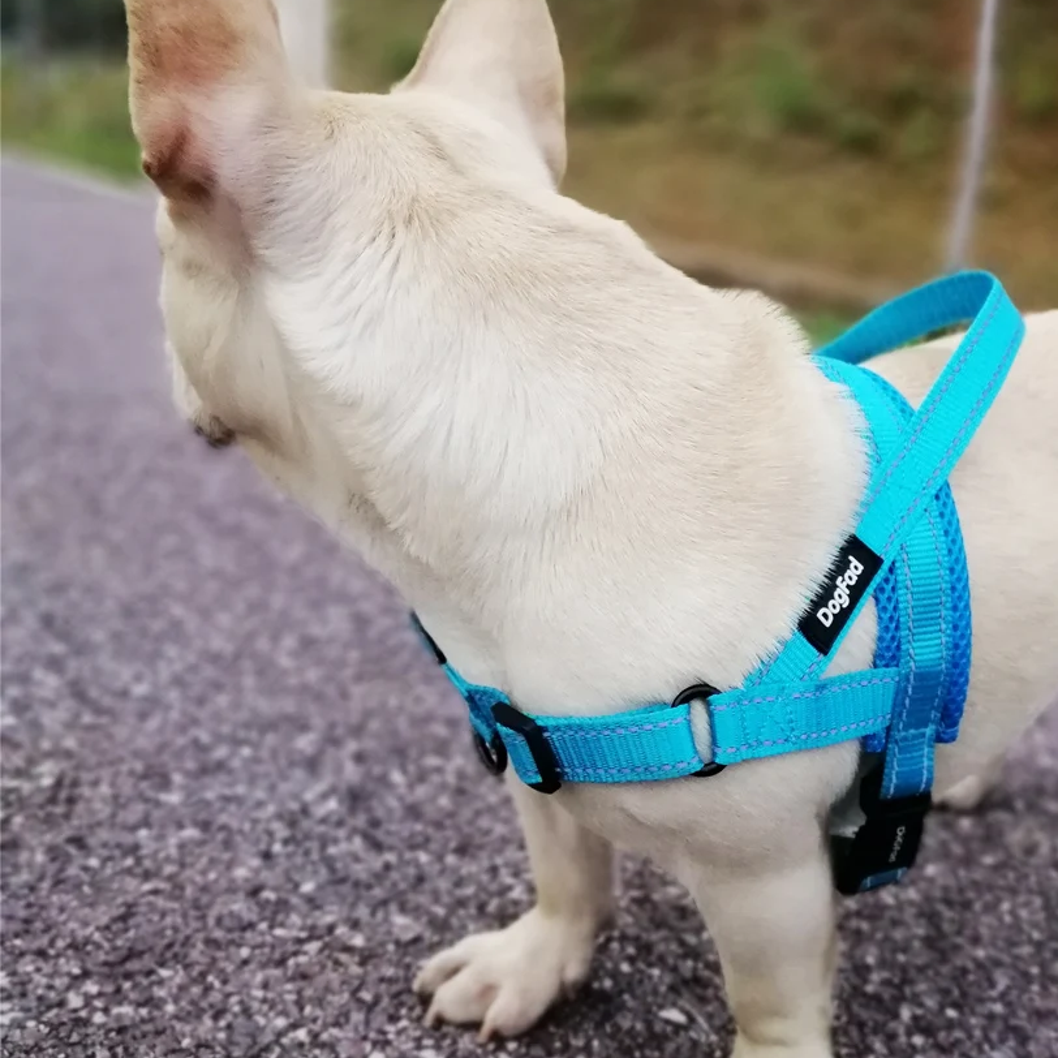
[request] I'm wondering whether the harness webbing strap at pixel (672, 726) is less wide than 4.9 centimetres. Return a boolean.
[reply] true
[request] 30 centimetres of clearance, enough for the blue dog harness at pixel (861, 568)? Return a boolean.
[reply] true
[request] Can you measure the harness webbing strap at pixel (672, 726) to the blue mesh padding at pixel (951, 609)? Roughly is fine. Say it as you would aloud.
[reply] twelve centimetres
